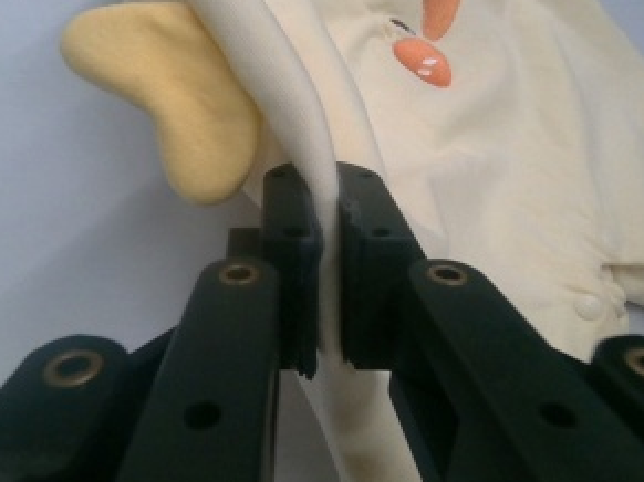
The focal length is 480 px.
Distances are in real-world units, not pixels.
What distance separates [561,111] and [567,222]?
63 millimetres

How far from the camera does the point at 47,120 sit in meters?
0.15

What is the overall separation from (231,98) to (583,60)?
251mm

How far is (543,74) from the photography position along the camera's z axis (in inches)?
10.18

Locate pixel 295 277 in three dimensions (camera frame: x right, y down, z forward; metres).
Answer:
(-0.005, 0.007, 0.089)

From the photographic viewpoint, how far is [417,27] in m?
0.24

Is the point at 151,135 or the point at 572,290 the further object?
the point at 572,290

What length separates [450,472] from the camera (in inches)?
2.69

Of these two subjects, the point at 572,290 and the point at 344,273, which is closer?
the point at 344,273

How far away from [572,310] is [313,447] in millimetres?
128

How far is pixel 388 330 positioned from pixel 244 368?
39mm

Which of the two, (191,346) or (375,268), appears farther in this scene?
(375,268)

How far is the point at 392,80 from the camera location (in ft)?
0.71

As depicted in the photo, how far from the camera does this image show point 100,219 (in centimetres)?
14.7

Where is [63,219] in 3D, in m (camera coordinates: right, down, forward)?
(-0.081, -0.007, 0.142)

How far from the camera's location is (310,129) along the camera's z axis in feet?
0.36

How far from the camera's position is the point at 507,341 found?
0.218ft

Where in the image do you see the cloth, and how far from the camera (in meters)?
(302, 107), 0.108 meters
